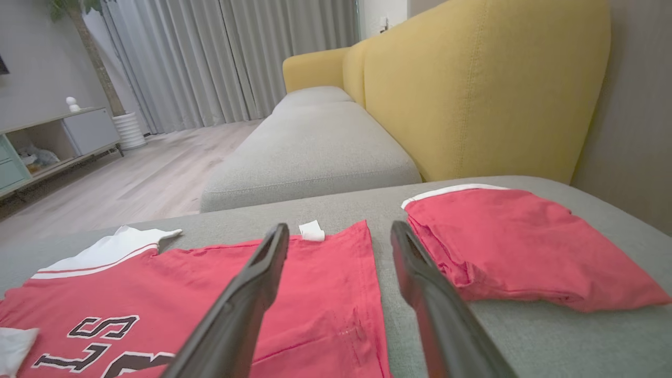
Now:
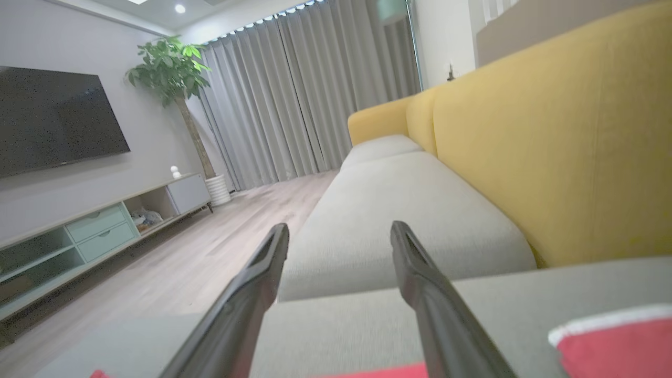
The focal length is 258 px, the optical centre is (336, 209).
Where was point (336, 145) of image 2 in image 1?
[270, 94]
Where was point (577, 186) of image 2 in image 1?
[454, 122]
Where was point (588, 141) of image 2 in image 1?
[464, 84]
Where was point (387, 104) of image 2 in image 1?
[324, 52]
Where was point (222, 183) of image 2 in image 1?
[134, 123]
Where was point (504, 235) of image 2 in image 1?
[400, 164]
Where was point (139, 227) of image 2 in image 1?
[30, 167]
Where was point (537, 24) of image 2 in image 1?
out of view
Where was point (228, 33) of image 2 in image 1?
out of view
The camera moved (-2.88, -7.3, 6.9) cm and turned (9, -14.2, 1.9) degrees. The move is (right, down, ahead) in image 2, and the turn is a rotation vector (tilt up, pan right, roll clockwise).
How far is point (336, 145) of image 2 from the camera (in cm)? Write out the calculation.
Same point in image 1: (270, 94)
Lens distortion: small
With the camera's turn undone = (270, 94) rotated by (-9, 14.2, -1.9) degrees = (334, 144)
Parallax in x = 334 - 336 = -2 px, too small to triangulate
Depth ≈ 362.1 cm
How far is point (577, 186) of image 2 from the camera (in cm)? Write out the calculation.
Same point in image 1: (454, 122)
Lens distortion: too large to triangulate
Depth ≈ 41.0 cm
